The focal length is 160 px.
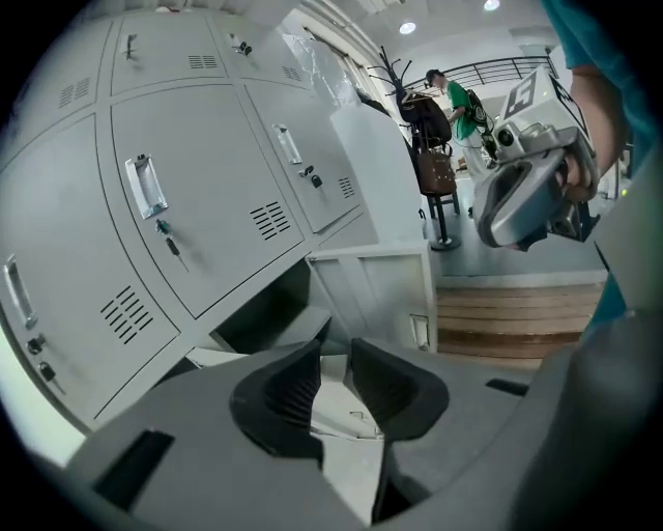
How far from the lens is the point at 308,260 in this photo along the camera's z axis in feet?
1.179

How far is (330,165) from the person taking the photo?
1.387ft

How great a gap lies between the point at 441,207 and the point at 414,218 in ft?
2.272

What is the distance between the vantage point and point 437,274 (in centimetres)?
100.6

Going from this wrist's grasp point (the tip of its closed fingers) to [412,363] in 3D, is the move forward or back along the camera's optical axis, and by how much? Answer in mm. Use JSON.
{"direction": "back", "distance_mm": 50}

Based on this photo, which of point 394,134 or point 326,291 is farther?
point 394,134

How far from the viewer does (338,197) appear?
0.438 metres

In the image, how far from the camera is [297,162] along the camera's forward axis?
0.327 metres

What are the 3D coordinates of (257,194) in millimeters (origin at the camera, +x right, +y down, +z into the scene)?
(-146, -133, 271)

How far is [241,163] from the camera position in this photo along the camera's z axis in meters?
0.244

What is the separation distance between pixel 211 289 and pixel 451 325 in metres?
1.050

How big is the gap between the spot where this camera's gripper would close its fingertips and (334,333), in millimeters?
496

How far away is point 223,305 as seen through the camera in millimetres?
222

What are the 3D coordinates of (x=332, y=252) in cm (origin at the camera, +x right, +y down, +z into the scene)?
(-0.2, -2.1, 30.5)

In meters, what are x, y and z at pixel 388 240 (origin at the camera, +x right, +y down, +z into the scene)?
(0.221, -0.093, 0.598)

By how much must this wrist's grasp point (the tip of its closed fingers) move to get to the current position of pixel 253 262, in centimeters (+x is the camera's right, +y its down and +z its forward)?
(-15.3, -5.4, 15.5)

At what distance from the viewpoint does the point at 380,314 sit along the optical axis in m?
0.322

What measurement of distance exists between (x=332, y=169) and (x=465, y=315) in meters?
1.011

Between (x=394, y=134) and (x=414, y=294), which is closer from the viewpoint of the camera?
(x=414, y=294)

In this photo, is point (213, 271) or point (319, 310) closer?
point (213, 271)

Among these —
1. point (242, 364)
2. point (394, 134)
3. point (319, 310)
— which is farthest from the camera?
point (394, 134)

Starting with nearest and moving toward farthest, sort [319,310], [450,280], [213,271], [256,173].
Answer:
1. [213,271]
2. [256,173]
3. [319,310]
4. [450,280]

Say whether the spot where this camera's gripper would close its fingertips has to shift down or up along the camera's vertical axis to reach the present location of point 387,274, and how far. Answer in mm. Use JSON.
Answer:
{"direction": "up", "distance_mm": 35}

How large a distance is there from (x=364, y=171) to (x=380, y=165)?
6.3 cm

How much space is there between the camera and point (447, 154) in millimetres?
881

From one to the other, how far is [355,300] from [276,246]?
0.671ft

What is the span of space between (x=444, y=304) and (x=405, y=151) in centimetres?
93.8
